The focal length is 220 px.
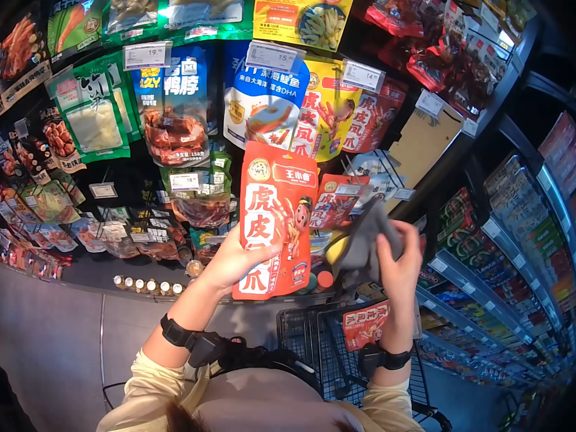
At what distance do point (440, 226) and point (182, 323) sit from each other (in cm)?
83.7

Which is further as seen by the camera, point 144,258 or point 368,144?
point 144,258

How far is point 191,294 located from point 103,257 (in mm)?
1358

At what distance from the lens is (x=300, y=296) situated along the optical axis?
135.4cm

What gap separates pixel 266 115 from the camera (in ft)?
1.307

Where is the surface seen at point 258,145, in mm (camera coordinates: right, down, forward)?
(-43, -103, 309)

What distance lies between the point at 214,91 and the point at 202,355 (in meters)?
0.541

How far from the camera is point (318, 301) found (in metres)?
1.479

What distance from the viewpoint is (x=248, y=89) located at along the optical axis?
0.373 metres

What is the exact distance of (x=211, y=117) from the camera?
50.0 cm

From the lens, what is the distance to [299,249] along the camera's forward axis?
1.279 feet

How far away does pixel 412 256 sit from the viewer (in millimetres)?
292

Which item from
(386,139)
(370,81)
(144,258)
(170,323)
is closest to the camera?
(170,323)

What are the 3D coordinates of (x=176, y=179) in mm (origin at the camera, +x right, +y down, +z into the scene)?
(-244, -81, 440)

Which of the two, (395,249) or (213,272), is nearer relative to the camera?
(213,272)

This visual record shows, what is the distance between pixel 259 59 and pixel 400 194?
0.530 metres

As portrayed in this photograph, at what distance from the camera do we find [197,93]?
337mm

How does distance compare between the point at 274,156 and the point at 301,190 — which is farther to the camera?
the point at 301,190

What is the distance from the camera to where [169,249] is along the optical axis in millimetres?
818

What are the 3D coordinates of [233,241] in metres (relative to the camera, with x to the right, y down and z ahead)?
(-0.079, 0.038, 0.314)

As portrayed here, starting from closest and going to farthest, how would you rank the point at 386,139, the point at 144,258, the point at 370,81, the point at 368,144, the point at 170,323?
1. the point at 170,323
2. the point at 370,81
3. the point at 368,144
4. the point at 386,139
5. the point at 144,258

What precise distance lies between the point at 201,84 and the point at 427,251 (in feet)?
2.709

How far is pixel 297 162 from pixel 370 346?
0.341 metres
